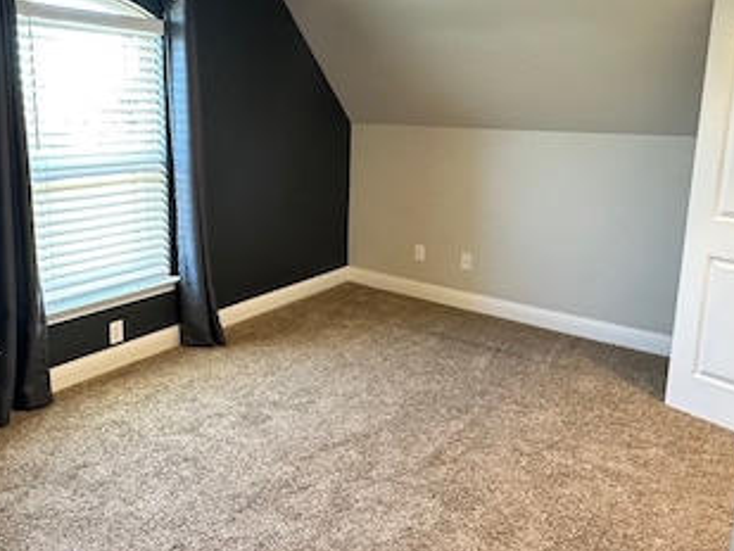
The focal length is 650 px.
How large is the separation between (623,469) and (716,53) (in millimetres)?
1853

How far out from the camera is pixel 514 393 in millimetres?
3510

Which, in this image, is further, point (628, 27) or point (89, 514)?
point (628, 27)

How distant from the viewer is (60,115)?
9.88 feet

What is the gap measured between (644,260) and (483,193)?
1117 mm

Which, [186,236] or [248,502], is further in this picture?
[186,236]

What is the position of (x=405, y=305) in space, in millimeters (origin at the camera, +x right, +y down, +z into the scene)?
(260, 202, 4857)

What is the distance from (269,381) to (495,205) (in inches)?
81.8

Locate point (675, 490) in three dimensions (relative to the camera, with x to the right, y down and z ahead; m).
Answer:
(1.19, 0.83, 2.74)

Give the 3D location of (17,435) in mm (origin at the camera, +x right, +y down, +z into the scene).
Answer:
(-1562, 708, 2828)

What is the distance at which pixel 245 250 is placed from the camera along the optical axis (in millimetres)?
4285

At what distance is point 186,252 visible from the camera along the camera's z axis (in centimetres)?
370

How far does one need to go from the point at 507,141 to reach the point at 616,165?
2.35 ft

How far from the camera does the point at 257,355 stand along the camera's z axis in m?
3.82

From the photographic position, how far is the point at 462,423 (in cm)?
316

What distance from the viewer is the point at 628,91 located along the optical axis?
144 inches

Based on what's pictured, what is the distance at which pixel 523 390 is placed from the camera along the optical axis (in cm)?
354

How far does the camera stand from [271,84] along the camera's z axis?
164 inches

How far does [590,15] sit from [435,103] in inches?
51.6

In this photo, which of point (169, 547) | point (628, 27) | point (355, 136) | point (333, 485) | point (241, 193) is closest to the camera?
point (169, 547)

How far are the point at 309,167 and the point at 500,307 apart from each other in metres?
1.69

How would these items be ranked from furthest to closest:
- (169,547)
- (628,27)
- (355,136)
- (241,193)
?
(355,136)
(241,193)
(628,27)
(169,547)

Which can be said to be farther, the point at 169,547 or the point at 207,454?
the point at 207,454
